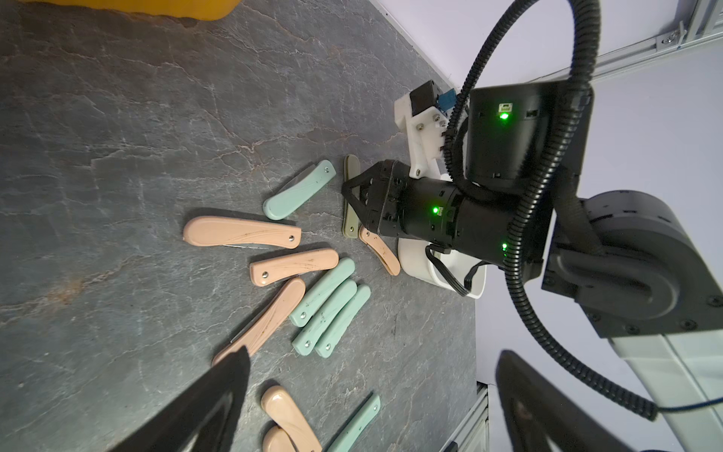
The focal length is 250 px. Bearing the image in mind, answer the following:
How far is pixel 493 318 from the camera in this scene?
2.202 feet

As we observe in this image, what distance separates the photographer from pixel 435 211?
0.192m

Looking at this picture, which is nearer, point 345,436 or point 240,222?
point 240,222

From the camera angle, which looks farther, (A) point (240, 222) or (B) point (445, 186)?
(A) point (240, 222)

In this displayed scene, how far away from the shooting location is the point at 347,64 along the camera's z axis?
0.337 meters

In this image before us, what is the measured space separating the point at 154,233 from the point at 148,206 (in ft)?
0.060

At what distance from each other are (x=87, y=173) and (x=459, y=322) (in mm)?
615

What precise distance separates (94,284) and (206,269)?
6.2 cm

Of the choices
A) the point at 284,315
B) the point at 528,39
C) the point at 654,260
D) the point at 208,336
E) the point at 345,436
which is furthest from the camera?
the point at 528,39

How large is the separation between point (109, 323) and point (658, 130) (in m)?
0.865

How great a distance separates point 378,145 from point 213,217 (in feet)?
0.819

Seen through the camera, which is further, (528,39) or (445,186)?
(528,39)

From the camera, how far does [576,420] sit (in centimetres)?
6.4

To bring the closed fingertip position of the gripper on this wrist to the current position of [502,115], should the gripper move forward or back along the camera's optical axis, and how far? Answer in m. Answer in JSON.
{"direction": "forward", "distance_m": 0.039}

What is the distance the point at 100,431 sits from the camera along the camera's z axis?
0.158 meters

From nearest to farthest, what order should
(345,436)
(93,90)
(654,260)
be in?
1. (654,260)
2. (93,90)
3. (345,436)

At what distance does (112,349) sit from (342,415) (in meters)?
0.243

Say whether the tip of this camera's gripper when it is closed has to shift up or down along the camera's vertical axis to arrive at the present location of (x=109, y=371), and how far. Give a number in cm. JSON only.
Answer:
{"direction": "down", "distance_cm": 3.8}

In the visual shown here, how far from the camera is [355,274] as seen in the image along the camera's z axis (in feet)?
1.089

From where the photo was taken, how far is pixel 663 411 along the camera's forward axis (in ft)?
0.466

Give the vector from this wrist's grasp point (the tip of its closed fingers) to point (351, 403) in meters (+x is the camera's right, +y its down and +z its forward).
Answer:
(-0.017, 0.160, 0.221)

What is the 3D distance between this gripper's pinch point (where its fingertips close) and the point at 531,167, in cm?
12.7

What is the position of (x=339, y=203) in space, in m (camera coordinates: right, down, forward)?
(-0.030, -0.022, 0.316)

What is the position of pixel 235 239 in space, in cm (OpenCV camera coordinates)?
(-10.9, 1.3, 21.4)

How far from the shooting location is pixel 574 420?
0.206 feet

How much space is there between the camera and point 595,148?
1.880 ft

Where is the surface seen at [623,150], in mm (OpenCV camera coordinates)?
(556, -145, 543)
